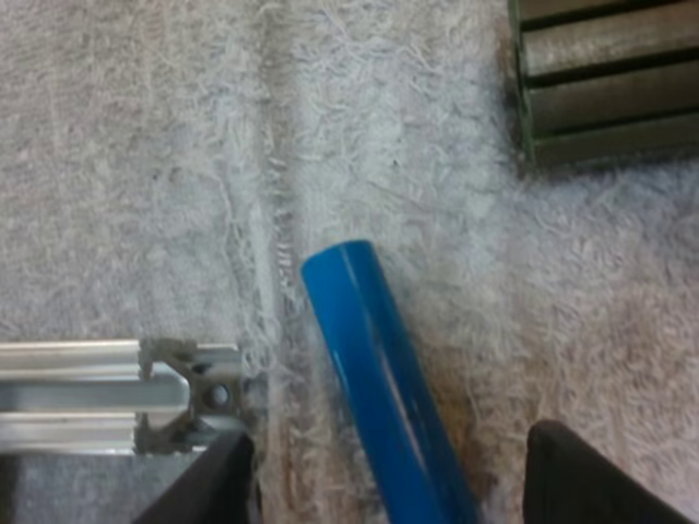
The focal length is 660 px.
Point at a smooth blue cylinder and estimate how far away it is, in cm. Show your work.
Pixel: (418, 475)
Edge pixels: (350, 406), (421, 378)
Apparent size = sqrt((421 - 350)**2 + (406 - 378)**2) = 76 px
Actual size ~ 1.6 cm
Depth = focal length * actual size / apparent size = 660 * 1.6 / 76 = 13.9 cm
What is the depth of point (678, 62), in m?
0.119
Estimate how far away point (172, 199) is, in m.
0.175
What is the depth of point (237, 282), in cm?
16.6
